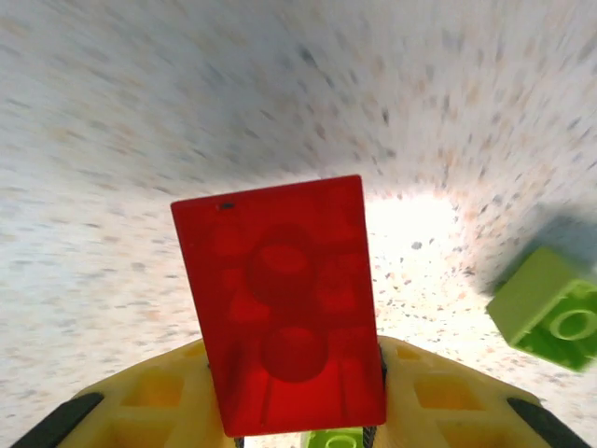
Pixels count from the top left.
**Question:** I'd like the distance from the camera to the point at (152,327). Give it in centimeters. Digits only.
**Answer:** 15

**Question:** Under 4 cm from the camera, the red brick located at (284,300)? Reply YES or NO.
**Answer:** NO.

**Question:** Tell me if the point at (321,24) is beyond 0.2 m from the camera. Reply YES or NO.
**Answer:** NO.

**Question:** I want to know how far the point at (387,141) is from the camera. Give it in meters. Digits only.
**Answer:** 0.11

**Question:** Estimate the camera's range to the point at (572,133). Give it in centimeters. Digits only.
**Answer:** 11

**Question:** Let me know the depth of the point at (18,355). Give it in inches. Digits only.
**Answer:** 6

